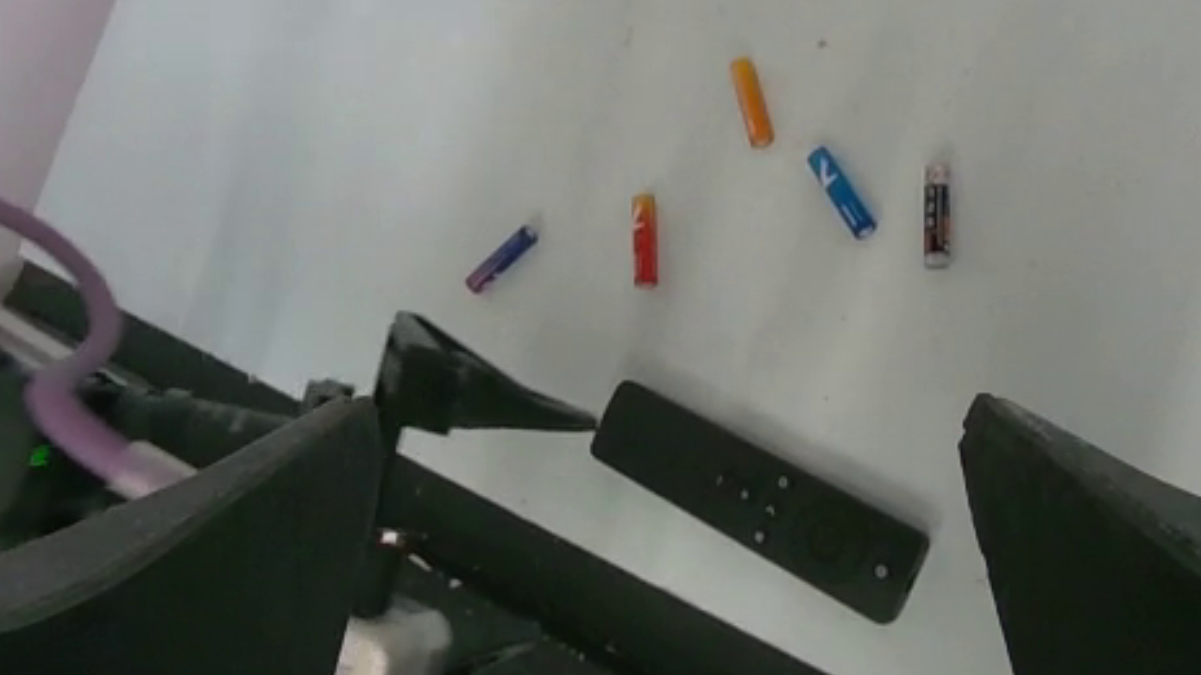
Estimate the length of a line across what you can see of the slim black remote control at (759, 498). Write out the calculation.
True size ≈ 3.6 cm
Edge pixels: (738, 539), (780, 459)
Size in pixels = √((780 − 738)² + (539 − 459)²) = 90 px
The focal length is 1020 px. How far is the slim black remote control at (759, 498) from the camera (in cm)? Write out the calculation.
Depth = focal length × true size ÷ size in pixels = 1020 × 3.6 ÷ 90 = 40.8 cm
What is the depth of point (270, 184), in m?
0.614
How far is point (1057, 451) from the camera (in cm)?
11.5
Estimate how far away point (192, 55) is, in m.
0.685
